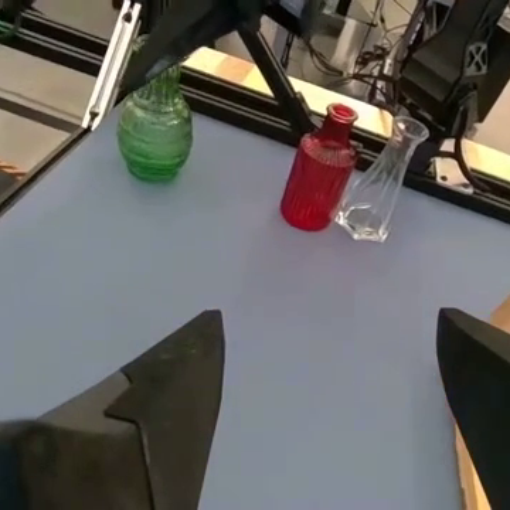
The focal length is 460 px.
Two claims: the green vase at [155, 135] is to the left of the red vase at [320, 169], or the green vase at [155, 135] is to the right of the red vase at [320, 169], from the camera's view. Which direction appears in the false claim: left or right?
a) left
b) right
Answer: b
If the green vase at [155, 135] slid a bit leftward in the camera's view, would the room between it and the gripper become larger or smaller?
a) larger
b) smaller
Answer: a
